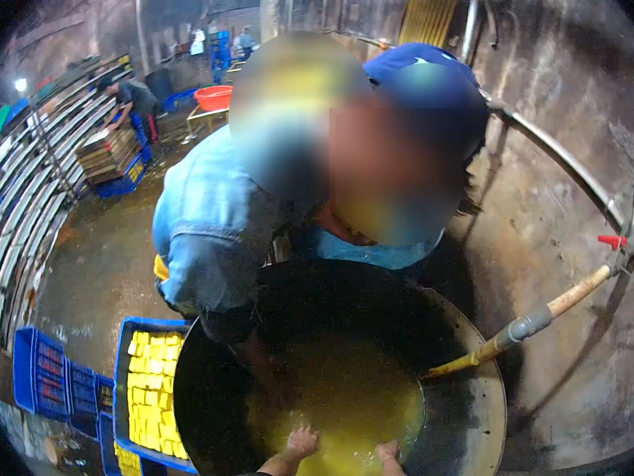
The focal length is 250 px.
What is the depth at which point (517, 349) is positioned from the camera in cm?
47.9

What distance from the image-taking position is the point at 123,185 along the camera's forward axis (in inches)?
84.05

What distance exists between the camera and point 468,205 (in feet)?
0.823

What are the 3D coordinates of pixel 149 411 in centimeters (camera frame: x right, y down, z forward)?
(-55.3, 55.7, 49.8)

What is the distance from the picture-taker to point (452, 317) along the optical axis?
1.360ft

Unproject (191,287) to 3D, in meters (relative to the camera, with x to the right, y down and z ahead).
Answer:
(-0.149, 0.058, 0.259)

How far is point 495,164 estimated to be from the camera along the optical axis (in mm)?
692

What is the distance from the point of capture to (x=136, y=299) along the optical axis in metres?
1.493

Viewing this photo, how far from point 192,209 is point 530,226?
0.873 meters

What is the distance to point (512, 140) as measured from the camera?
0.587 m

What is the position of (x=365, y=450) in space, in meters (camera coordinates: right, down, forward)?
(0.133, 0.612, 0.496)

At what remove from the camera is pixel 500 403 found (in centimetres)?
27.0

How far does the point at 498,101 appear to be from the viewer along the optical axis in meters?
0.571
